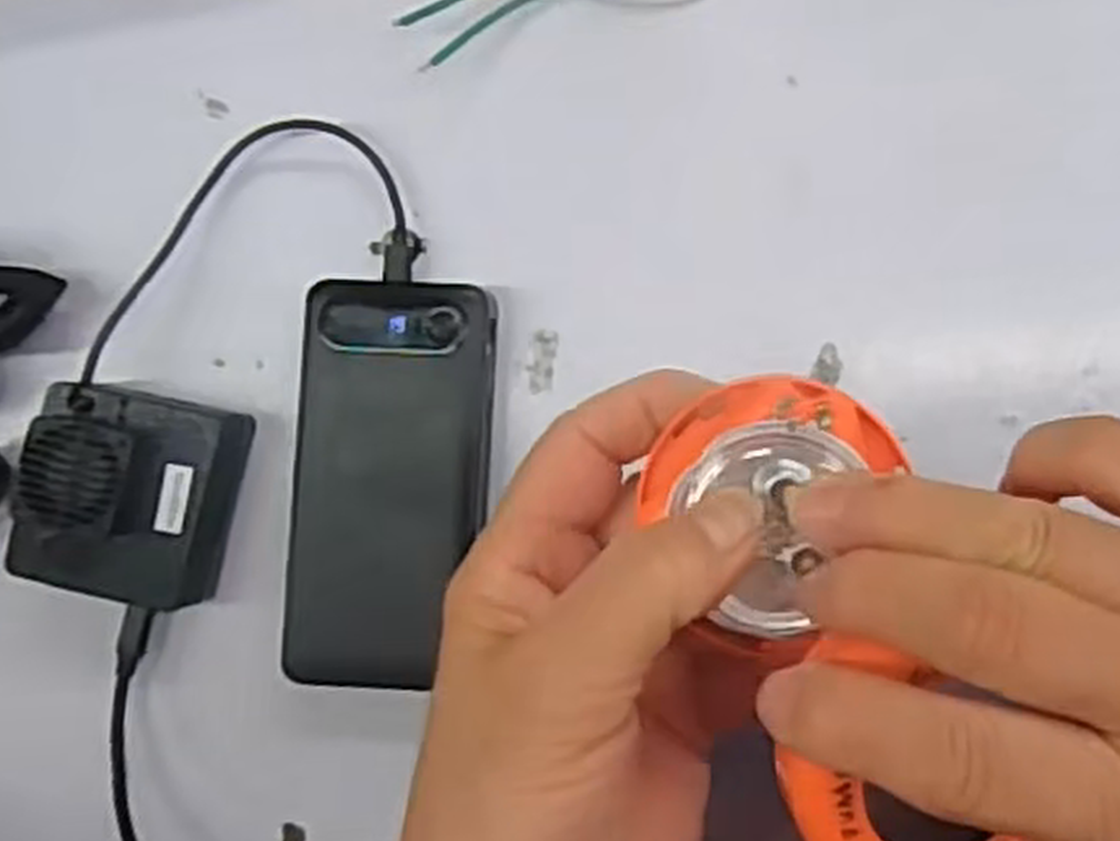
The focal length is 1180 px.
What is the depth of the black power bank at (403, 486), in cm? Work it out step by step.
Edges: (408, 279), (380, 689)
True span ≈ 16.3 cm
Span in pixels = √((408 - 380)² + (689 - 279)²) = 411 px
Distance = focal length · true span / span in pixels = 1180 · 16.3 / 411 = 46.8 cm
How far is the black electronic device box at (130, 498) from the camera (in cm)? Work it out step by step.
Edges: (16, 468), (233, 522)
True span ≈ 8.7 cm
Span in pixels = √((233 - 16)² + (522 - 468)²) = 224 px
Distance = focal length · true span / span in pixels = 1180 · 8.7 / 224 = 45.8 cm
